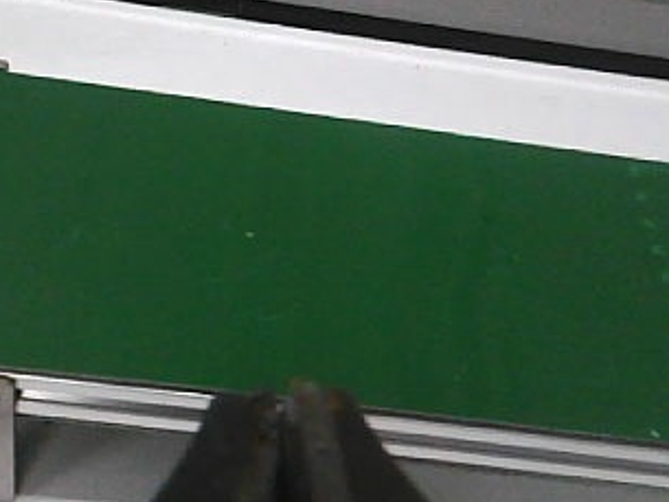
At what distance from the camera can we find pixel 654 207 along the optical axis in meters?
0.44

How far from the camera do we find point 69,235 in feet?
1.23

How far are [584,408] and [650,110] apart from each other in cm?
29.9

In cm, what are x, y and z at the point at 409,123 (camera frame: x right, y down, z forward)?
(3.9, -6.7, 56.8)

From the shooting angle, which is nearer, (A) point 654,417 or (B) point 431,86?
(A) point 654,417

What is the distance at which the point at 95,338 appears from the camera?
0.34m

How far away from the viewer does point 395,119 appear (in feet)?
1.86

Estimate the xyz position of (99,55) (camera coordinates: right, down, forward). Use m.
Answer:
(-0.124, -0.103, 0.560)

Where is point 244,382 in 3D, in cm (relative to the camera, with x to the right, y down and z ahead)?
(-2.9, 4.2, 34.6)

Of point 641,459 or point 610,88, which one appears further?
point 610,88

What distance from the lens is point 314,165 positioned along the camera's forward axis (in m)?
0.43

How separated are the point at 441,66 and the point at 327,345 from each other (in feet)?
0.95

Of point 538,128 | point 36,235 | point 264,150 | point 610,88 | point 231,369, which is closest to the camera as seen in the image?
point 231,369

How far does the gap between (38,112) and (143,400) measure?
0.14 m

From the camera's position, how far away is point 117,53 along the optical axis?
564mm

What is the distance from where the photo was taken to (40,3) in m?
0.58

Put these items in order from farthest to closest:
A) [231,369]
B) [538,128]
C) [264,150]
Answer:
[538,128], [264,150], [231,369]

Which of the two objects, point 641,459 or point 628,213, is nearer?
point 641,459

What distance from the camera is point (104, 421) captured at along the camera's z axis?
13.61 inches

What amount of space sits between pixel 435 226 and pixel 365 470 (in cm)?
31.7

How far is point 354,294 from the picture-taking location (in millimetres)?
381

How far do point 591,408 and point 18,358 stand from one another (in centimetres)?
18.7

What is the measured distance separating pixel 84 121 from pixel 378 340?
0.15 meters
